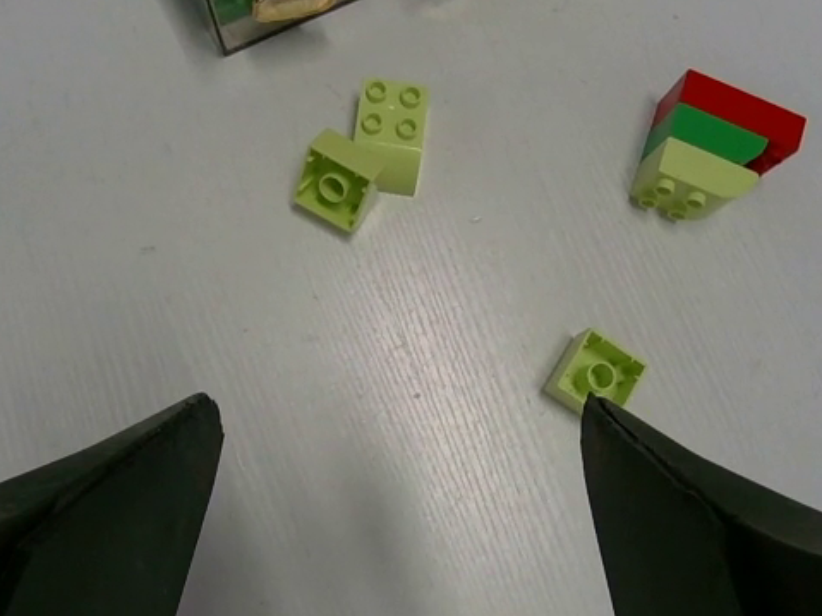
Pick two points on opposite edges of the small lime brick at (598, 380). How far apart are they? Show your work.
True size ≈ 3.5 cm
Edge pixels: (561, 357), (627, 398)
Size in pixels = √((627 − 561)² + (398 − 357)²) = 78 px
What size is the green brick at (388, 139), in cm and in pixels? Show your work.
True size ≈ 4.9 cm
Edge pixels: (382, 188), (396, 83)
Size in pixels = √((396 − 382)² + (188 − 83)²) = 106 px
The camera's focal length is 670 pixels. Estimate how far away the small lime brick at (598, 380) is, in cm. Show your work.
Distance = focal length × true size ÷ size in pixels = 670 × 3.5 ÷ 78 = 30.1 cm
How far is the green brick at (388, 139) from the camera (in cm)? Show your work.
Distance = focal length × true size ÷ size in pixels = 670 × 4.9 ÷ 106 = 31.0 cm
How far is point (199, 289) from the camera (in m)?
0.304
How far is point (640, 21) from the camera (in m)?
0.359
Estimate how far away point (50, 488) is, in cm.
9.1
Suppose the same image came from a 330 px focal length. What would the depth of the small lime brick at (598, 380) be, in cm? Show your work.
Distance = focal length × true size ÷ size in pixels = 330 × 3.5 ÷ 78 = 14.8 cm
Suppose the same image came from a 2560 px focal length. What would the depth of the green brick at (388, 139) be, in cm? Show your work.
Distance = focal length × true size ÷ size in pixels = 2560 × 4.9 ÷ 106 = 118.3 cm
